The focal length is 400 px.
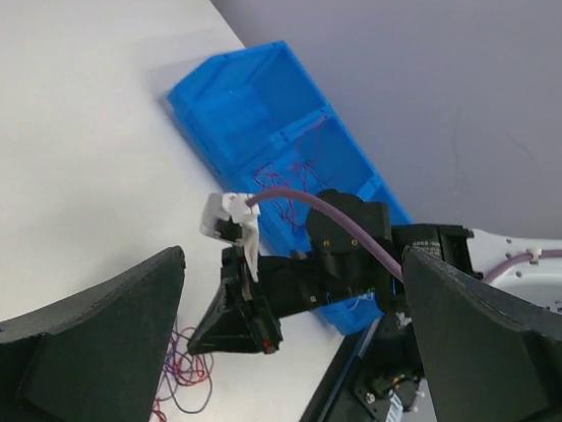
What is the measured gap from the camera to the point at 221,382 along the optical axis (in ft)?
1.623

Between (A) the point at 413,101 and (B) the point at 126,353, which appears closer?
(B) the point at 126,353

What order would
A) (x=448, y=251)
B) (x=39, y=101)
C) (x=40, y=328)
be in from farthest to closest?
(x=39, y=101), (x=448, y=251), (x=40, y=328)

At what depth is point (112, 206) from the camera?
1.642 ft

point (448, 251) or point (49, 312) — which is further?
point (448, 251)

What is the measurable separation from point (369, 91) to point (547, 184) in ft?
1.229

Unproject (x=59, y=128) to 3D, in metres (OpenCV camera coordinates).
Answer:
(-0.274, -0.102, 0.500)

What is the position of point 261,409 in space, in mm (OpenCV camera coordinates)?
(-25, 255, 513)

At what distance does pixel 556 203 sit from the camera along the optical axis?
714 mm

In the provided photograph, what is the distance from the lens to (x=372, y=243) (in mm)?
293

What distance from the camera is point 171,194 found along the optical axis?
56.1cm

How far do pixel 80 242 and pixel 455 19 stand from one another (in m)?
0.666

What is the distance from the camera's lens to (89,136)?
0.521 meters

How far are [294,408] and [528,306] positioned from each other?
0.522 metres

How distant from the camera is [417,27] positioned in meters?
0.694

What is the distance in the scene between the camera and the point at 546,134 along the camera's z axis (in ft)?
2.199

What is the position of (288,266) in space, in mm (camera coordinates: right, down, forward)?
(7, 53, 381)

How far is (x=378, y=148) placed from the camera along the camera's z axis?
2.745 ft

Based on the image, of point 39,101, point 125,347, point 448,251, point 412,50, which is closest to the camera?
point 125,347

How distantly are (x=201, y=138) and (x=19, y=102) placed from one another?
0.228 meters

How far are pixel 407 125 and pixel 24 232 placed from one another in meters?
0.660

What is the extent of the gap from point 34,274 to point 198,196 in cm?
23.4
